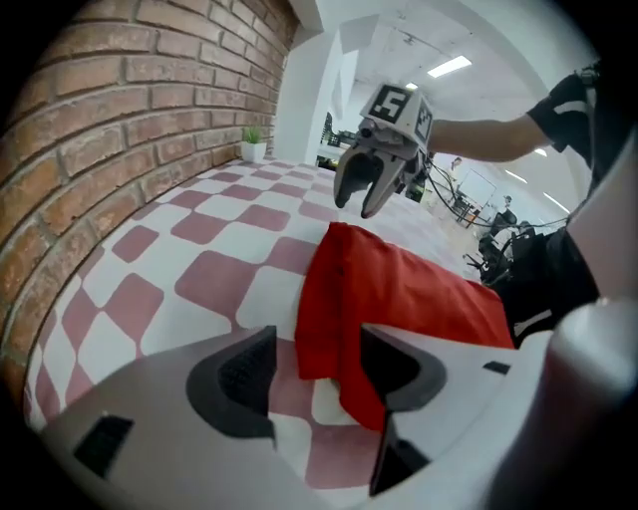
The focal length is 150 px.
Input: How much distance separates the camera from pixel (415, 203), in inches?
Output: 24 inches
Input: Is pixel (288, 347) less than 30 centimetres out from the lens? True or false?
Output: True
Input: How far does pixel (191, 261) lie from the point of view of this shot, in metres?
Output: 0.16 metres
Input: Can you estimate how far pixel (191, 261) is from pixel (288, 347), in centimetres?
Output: 16 centimetres
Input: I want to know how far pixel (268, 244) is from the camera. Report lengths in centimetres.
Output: 21 centimetres
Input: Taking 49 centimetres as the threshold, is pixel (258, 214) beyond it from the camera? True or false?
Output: False
